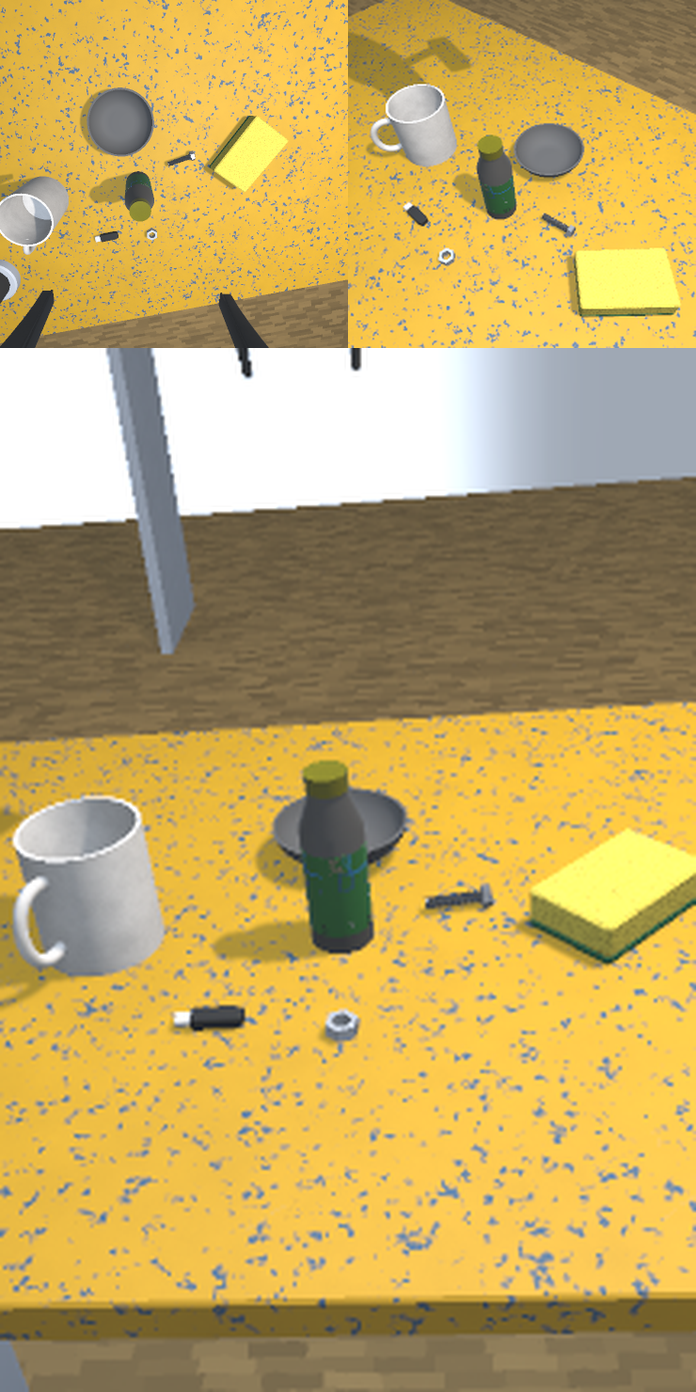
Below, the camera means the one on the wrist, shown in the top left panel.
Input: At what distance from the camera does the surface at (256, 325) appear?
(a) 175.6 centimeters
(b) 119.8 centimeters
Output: (a) 175.6 centimeters
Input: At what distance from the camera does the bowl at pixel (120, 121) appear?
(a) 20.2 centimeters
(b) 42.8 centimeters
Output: (b) 42.8 centimeters
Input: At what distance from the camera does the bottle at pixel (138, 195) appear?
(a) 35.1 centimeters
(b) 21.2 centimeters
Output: (a) 35.1 centimeters
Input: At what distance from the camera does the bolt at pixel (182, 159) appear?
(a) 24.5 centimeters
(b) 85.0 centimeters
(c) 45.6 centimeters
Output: (c) 45.6 centimeters
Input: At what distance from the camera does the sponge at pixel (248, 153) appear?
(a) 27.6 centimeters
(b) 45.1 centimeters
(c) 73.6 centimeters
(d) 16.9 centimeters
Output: (b) 45.1 centimeters
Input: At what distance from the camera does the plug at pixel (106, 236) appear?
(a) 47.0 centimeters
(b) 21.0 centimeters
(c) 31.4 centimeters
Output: (a) 47.0 centimeters
